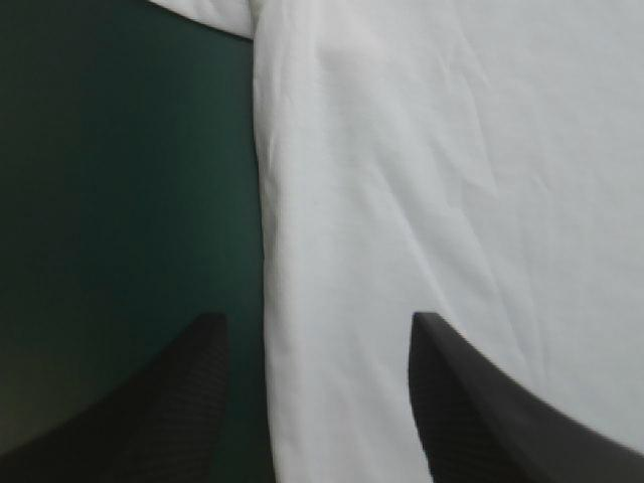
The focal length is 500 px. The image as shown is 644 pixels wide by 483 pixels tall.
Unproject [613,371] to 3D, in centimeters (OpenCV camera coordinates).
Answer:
(13.7, 7.2, 23.3)

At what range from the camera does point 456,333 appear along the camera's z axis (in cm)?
10.4

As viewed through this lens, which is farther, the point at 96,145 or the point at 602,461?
the point at 96,145

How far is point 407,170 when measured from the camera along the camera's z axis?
0.240 metres

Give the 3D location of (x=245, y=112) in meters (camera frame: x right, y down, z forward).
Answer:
(-0.034, -0.050, 0.235)

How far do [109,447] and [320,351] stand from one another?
154 millimetres

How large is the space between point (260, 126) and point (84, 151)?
3.07 inches

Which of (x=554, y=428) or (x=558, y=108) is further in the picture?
(x=558, y=108)

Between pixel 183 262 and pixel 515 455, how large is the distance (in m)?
0.173

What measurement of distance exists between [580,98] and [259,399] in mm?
221

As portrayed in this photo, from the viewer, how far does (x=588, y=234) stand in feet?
0.811

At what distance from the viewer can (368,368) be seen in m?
0.216

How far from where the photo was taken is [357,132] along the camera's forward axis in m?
0.241

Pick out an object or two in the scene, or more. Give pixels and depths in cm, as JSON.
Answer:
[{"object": "T-shirt", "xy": [443, 192], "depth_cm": 24.1}]

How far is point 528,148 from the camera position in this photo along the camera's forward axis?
0.254 meters

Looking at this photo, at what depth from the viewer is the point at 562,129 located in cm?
25.9

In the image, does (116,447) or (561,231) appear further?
(561,231)

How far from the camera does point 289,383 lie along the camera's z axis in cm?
21.0
